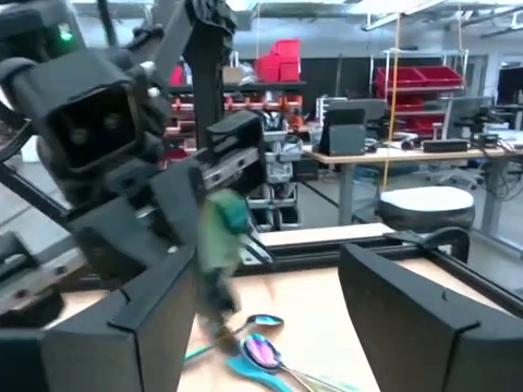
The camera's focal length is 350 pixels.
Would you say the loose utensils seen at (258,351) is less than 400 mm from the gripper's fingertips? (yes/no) yes
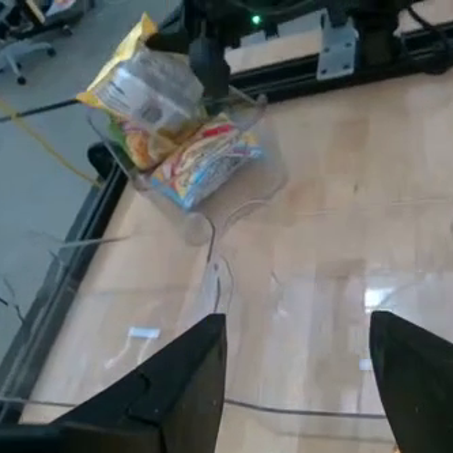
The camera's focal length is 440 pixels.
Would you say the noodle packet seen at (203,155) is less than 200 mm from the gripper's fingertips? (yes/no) no
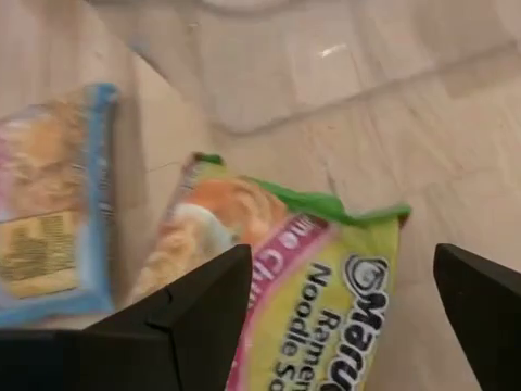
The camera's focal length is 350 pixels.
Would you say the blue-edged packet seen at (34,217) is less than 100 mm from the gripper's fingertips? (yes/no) no
